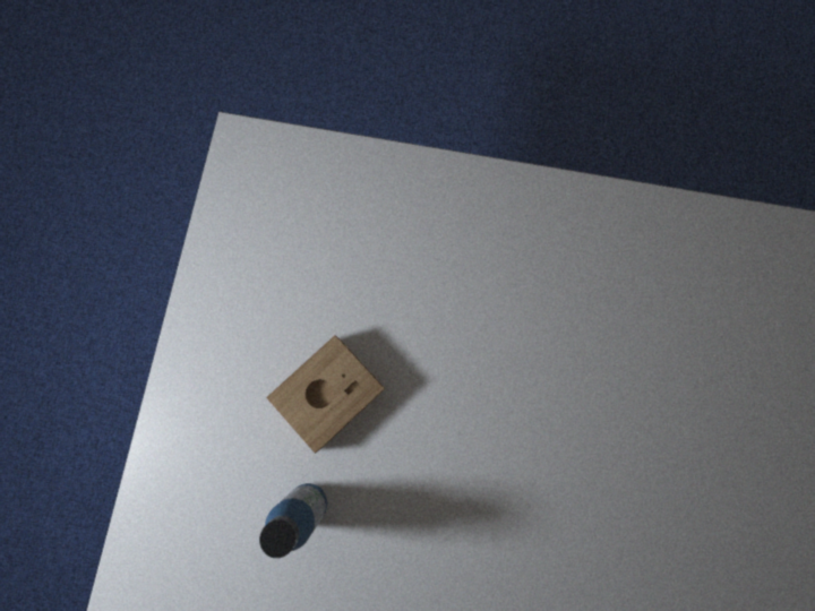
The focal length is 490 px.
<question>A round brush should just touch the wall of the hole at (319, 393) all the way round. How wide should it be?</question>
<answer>3.0 cm.</answer>
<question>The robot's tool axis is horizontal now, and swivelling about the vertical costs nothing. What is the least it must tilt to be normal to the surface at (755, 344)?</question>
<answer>90 degrees.</answer>
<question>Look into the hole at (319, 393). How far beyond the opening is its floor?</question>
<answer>1.3 cm.</answer>
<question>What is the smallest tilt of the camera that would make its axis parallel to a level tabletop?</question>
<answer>80 degrees.</answer>
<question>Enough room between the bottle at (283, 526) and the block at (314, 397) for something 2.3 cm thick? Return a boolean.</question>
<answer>True</answer>
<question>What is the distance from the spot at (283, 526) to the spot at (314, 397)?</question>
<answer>14.7 cm.</answer>
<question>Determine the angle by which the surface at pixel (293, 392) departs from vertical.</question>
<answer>90 degrees.</answer>
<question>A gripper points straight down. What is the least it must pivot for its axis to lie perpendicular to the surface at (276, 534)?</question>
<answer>0 degrees.</answer>
